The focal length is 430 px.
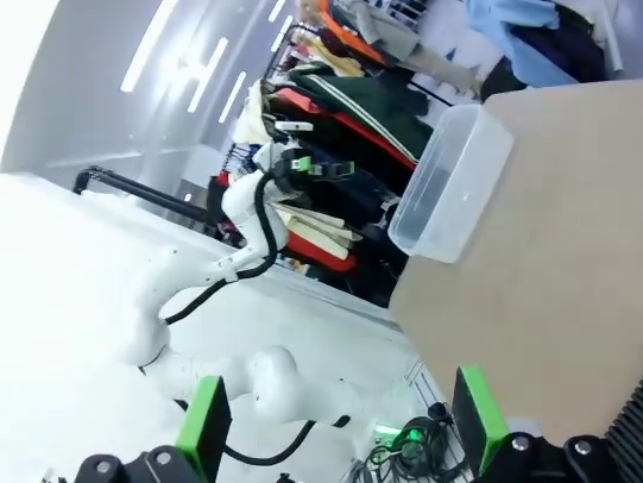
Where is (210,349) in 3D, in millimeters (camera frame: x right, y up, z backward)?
(-544, -523, -2014)

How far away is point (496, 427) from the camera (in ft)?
0.365

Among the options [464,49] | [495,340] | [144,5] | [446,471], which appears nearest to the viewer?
[495,340]

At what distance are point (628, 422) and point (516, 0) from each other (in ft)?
6.187

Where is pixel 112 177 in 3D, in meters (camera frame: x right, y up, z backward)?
(-1.146, 0.356, -2.152)

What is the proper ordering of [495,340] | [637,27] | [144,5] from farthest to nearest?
[144,5]
[637,27]
[495,340]

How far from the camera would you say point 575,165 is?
0.575 meters

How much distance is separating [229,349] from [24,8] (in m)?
2.053

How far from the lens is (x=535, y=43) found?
65.18 inches

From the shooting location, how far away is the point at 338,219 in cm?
212.2

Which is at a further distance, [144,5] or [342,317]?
[144,5]

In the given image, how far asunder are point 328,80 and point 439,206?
1318 millimetres

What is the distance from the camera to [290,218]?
205.0cm

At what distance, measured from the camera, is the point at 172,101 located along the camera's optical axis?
14.545 feet

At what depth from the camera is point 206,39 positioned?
4418 mm

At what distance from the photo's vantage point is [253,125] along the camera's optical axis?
6.482 feet

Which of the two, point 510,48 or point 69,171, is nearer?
point 510,48

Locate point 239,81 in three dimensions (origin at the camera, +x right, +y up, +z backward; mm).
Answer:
(-1334, 2594, -6564)

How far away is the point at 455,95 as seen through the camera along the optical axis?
3.688m

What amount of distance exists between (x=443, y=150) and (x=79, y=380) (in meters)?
2.185

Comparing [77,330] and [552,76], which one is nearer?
[552,76]

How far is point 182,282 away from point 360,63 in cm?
328.1

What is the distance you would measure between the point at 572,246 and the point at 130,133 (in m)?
3.865
